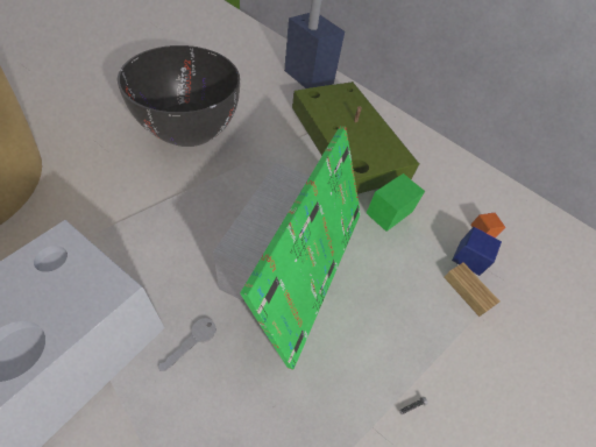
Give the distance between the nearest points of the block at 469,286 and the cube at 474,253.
0.4 centimetres

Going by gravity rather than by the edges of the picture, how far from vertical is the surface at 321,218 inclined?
22 degrees

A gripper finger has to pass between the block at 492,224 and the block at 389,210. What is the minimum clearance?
6.4 centimetres

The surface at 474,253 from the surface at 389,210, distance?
8.6 centimetres

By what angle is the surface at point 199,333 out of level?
1 degree

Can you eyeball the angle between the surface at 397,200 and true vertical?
89 degrees

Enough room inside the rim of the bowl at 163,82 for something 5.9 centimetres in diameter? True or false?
true

